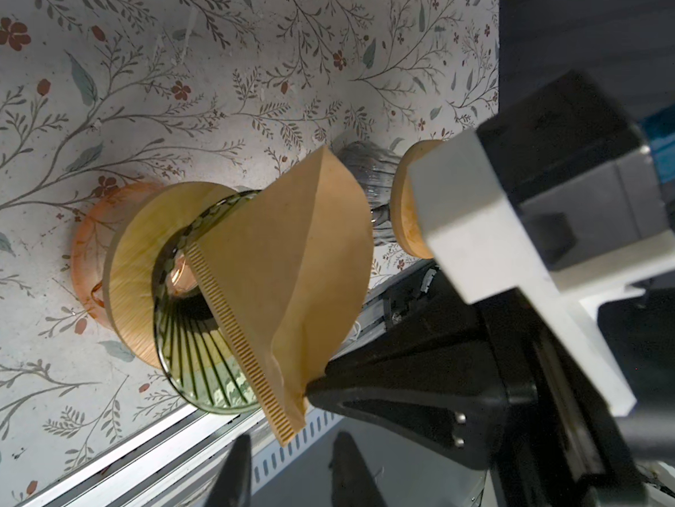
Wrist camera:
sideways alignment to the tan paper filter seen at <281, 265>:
Left by 2mm.
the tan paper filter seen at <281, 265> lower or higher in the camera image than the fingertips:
Higher.
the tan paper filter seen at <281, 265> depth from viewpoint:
153mm.
